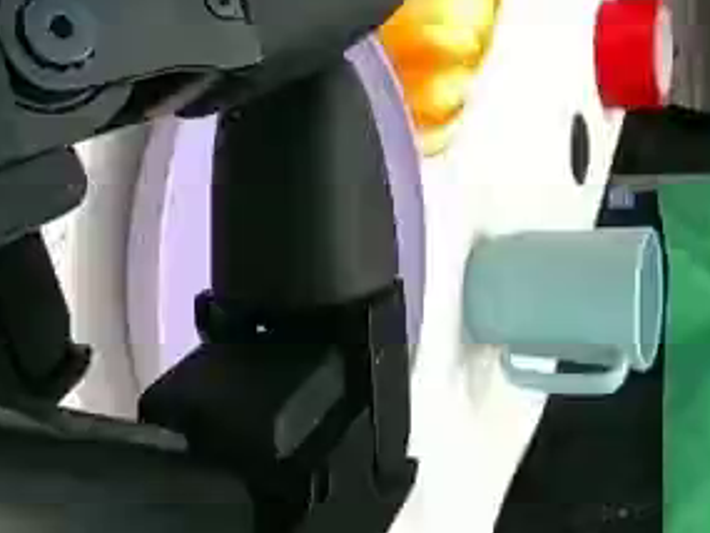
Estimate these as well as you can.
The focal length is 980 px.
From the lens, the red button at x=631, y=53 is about 81 centimetres away.
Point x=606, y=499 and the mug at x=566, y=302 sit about 51 centimetres from each other.
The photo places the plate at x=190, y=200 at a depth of 30 centimetres.
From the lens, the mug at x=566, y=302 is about 54 centimetres away.
